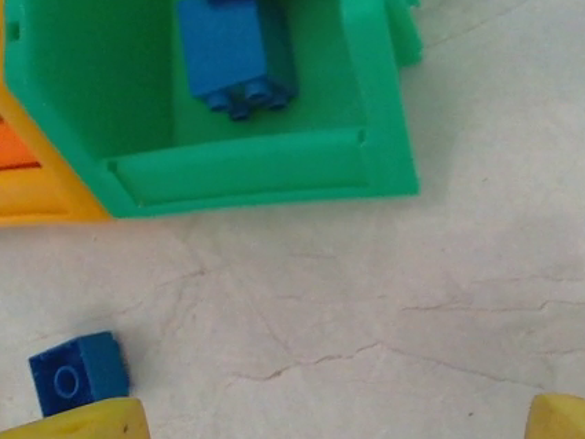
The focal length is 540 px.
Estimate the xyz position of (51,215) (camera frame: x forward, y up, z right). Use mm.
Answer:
(224, 2, -97)

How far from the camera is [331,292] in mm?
213

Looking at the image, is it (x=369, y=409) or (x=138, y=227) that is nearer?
(x=369, y=409)

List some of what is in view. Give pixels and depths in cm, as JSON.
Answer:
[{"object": "blue lego", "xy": [79, 370], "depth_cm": 23.6}]

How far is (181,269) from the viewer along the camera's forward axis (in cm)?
24.2

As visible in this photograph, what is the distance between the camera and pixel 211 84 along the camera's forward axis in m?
0.20

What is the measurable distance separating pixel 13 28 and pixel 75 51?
0.02 meters

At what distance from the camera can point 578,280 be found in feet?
0.58

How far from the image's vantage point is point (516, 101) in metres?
0.19

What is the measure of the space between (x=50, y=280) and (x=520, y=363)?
0.716 ft

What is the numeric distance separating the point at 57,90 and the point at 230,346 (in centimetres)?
11.9

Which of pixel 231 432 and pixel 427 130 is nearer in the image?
pixel 427 130

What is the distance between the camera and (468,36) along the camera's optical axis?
0.640 ft

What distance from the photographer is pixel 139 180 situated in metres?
0.20

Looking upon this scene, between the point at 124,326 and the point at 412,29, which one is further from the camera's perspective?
the point at 124,326

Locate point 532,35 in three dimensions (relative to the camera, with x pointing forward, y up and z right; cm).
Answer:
(18.6, 6.5, 8.5)

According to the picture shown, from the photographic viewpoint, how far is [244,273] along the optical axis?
9.01 inches
